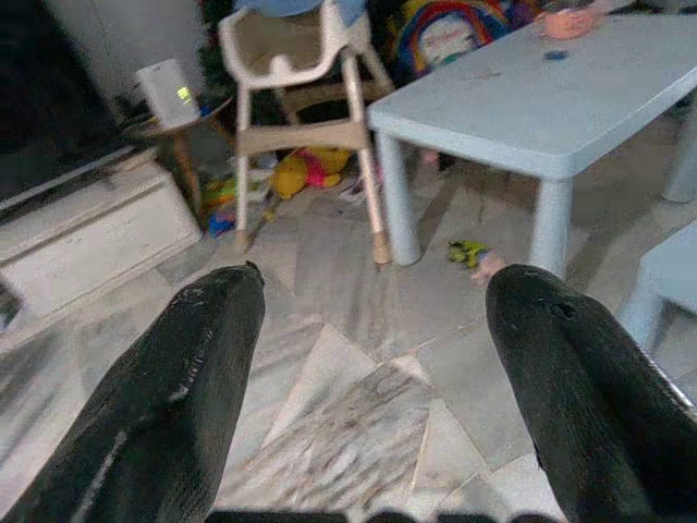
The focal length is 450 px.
Q: Check whether the distance from the camera to the spot at pixel (274, 479) exceeds 35cm. Write 1 for yes and 0 for no.
A: 1
Q: Check whether the distance from the camera to the white high chair at (293, 67) exceeds 58cm. Write 1 for yes and 0 for no.
A: 1
Q: Check whether the distance from the camera to the spot at pixel (599, 398) exceeds 4.3cm. Write 1 for yes and 0 for no.
A: 1
Q: Check whether the distance from the camera to the spot at pixel (349, 455) exceeds 36cm. Write 1 for yes and 0 for no.
A: 1
Q: Check whether the distance from the camera to the spot at pixel (429, 326) exceeds 72cm. Write 1 for yes and 0 for no.
A: 1
